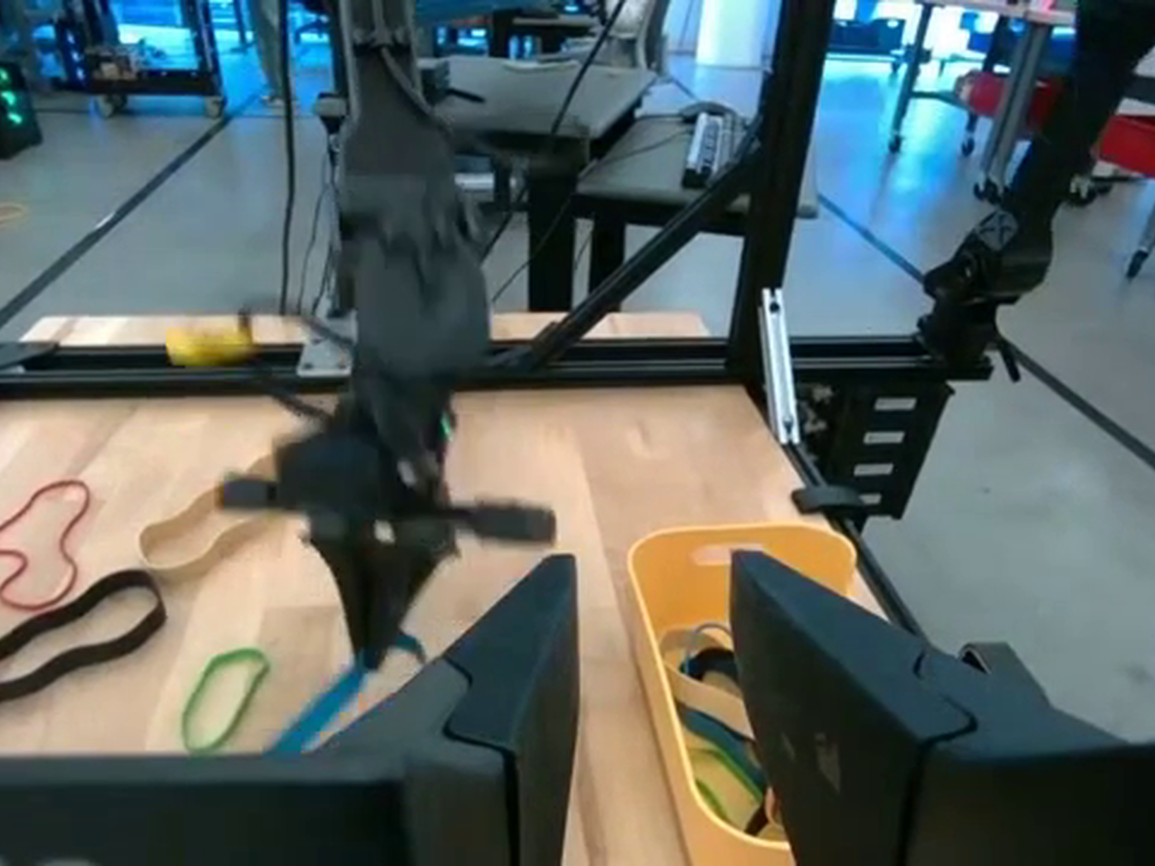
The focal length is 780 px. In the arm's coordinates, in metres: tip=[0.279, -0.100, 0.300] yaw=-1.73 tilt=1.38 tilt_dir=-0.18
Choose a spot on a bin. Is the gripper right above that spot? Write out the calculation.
Bin: at (672, 720)
Spot straight below the gripper: below the picture
Offset right in the picture ≈ 0.052 m
Offset up in the picture ≈ 0.159 m
Picture right, in the arm's axes = (cos(yaw), sin(yaw)) = (cos(-1.73), sin(-1.73)) = (-0.159, -0.987)
Picture up, in the arm's axes = (-sin(yaw), cos(yaw)) = (0.987, -0.159)
Move = offset right × picture right + offset up × picture up = 0.052 × (-0.159, -0.987) + 0.159 × (0.987, -0.159) = (0.149, -0.077) m
Goal = tip + move = (0.279, -0.100) + (0.149, -0.077) = (0.428, -0.177) m
Distance to move = √(0.149² + (-0.077)²) = 0.168 m
Lined up (within 0.02 m)? 0.168 ≥ 0.02, so no
